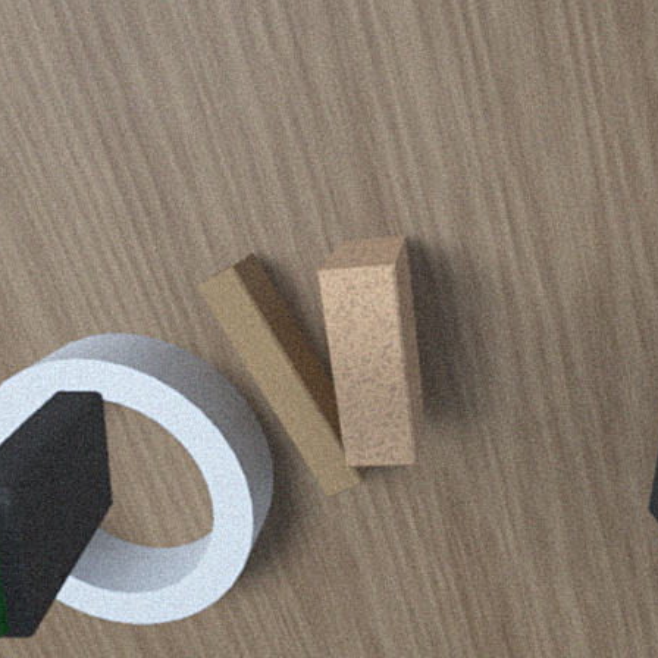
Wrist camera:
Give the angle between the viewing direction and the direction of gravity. Approx. 22°
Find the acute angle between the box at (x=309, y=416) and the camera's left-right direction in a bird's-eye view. Approx. 60°
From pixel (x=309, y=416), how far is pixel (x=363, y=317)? Approx. 4.7cm
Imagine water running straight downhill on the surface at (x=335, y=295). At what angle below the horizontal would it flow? Approx. 0°
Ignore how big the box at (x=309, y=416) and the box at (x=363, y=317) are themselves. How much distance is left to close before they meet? Approx. 0.6cm
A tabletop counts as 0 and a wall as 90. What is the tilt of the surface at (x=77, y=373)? Approx. 0°
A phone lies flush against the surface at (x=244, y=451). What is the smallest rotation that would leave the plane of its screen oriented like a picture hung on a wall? Approx. 0°
